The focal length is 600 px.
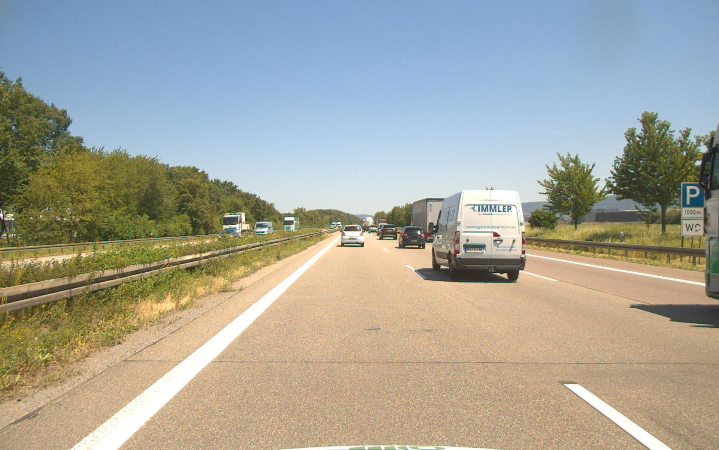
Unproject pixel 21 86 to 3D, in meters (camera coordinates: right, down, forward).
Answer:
(-36.76, -13.71, 64.71)

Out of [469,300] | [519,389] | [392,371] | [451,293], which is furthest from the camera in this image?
[451,293]

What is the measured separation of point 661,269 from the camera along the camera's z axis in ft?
70.9

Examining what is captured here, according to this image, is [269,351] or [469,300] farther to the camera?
[469,300]

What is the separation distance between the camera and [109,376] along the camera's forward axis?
19.0ft

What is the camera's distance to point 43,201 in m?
60.2

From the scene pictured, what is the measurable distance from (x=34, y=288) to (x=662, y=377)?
754cm

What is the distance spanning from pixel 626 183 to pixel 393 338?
35.3 metres

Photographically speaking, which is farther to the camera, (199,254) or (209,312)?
(199,254)

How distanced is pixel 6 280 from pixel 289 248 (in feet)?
86.5

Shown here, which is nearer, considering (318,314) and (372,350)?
(372,350)

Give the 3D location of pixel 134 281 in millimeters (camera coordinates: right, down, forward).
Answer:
(-4151, 1020, 10868)

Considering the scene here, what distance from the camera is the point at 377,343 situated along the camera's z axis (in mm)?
7601

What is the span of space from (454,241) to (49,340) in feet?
38.9

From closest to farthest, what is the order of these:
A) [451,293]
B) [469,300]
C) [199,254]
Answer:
1. [469,300]
2. [451,293]
3. [199,254]

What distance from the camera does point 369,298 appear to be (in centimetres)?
1236

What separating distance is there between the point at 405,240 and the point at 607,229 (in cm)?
1378

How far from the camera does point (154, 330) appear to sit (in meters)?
8.83

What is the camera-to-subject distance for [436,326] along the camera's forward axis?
29.5ft

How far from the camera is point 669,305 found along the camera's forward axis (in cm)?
1133

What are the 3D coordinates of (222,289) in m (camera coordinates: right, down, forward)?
(-3.34, 1.52, 14.12)

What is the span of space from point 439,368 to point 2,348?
15.6ft

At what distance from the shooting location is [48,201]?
6029 centimetres
